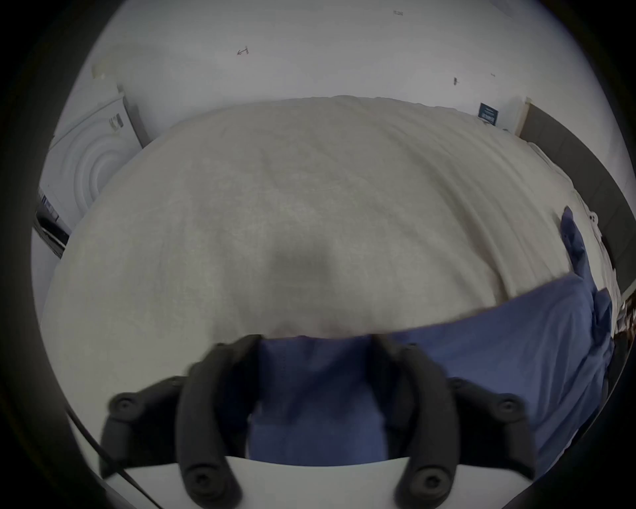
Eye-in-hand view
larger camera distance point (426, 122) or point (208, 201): Point (426, 122)
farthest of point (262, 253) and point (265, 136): Point (265, 136)
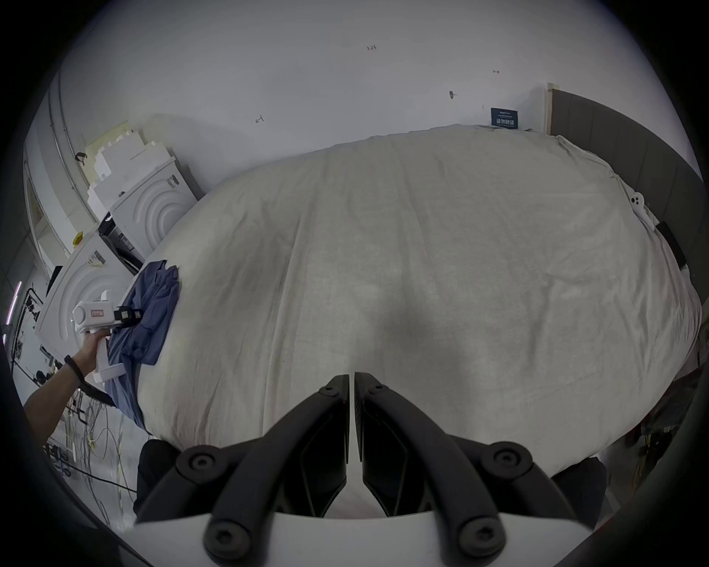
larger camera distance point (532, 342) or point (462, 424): Point (532, 342)
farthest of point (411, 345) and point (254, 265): Point (254, 265)
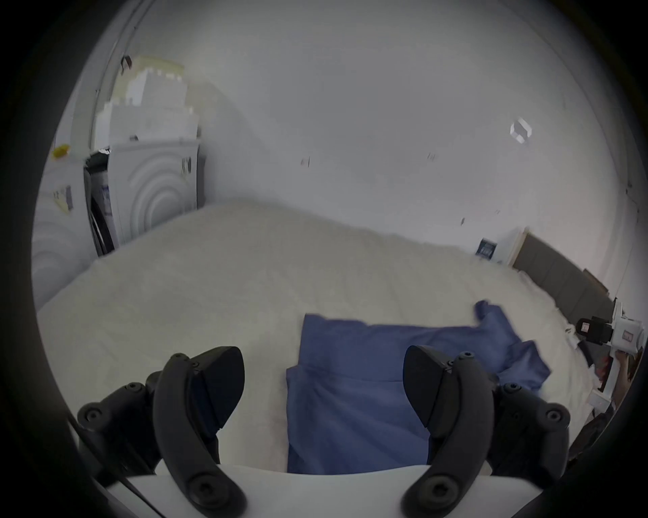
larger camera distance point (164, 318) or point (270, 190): Point (270, 190)
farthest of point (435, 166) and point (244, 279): Point (435, 166)
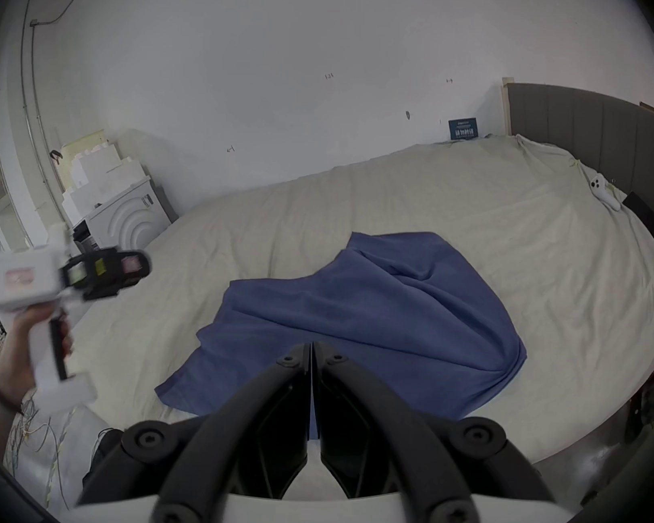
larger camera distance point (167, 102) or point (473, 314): Point (167, 102)
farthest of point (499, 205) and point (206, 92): Point (206, 92)
